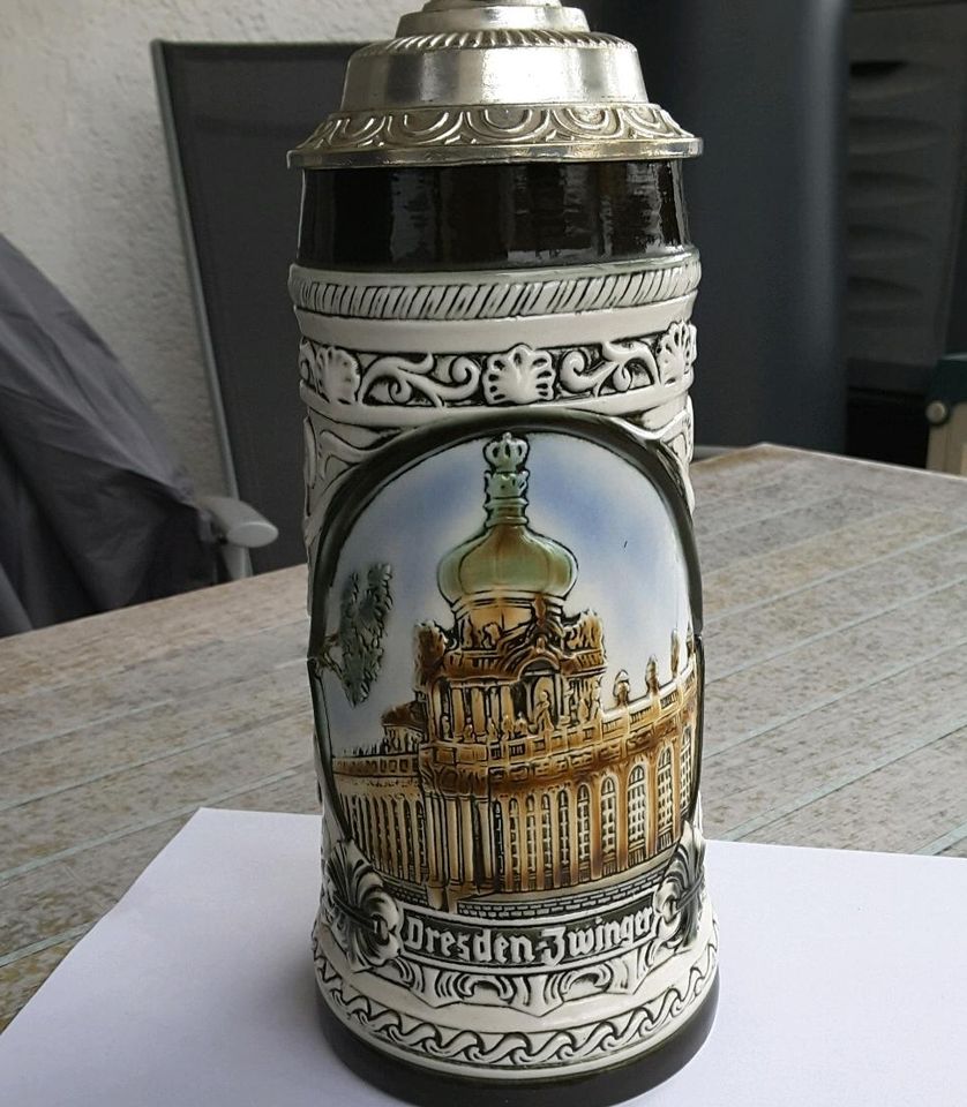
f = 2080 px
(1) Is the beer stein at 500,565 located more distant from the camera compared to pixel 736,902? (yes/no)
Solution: no
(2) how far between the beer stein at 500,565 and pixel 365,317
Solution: approximately 6 cm
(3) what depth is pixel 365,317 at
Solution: approximately 44 cm
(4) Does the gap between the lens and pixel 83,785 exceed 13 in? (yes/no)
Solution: yes
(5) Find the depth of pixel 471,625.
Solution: approximately 44 cm
